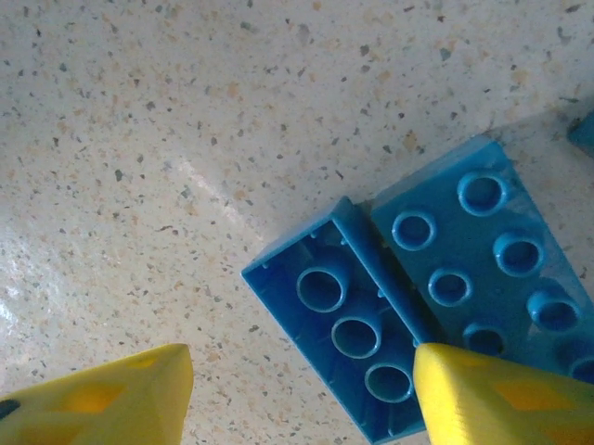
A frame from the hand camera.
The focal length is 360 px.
**Question:** How far from the camera would you say point x=382, y=209 is?
**Answer:** I'd say 8.6 cm.

**Question:** In this image, is point x=36, y=103 over 8 cm away from the camera?
**Answer:** Yes.

**Question:** How far do you reckon point x=208, y=294 is from point x=248, y=428?
**Answer:** I'd say 6.2 cm.

**Question:** Of the two, point x=3, y=180 and point x=278, y=95, which one is farther back?
**Answer:** Probably point x=3, y=180.

**Question:** At what distance from the camera does point x=208, y=294 appear?
**Answer:** I'd say 13.3 cm.

